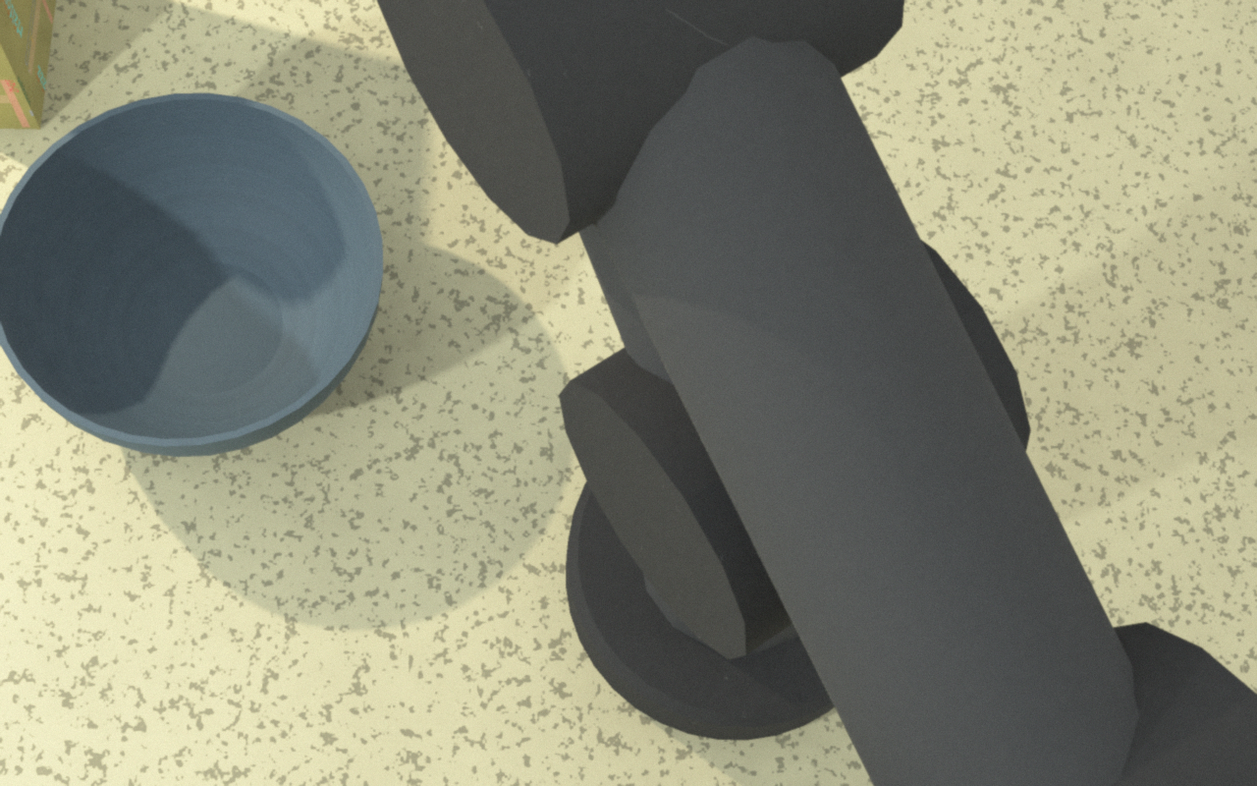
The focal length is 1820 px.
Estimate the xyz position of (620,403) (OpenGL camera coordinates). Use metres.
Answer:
(-0.003, -0.003, -0.554)

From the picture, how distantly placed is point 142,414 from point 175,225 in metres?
0.089

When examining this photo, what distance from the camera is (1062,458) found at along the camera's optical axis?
79.5 centimetres

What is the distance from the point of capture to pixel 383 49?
2.785 ft

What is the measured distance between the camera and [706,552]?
547mm

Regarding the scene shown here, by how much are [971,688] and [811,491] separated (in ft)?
0.218

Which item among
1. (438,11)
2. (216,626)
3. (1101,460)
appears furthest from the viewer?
(1101,460)

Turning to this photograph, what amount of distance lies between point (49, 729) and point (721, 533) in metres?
0.330

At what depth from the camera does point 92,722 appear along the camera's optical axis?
2.383 feet

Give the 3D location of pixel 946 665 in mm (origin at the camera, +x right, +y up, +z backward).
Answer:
(84, -72, -481)

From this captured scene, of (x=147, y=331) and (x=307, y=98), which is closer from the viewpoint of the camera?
(x=147, y=331)

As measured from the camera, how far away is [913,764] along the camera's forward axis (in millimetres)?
492

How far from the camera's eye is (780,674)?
716 millimetres

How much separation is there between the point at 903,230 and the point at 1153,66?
1.406ft

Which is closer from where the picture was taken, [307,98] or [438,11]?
[438,11]

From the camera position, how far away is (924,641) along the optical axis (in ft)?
1.579

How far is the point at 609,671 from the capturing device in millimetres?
724
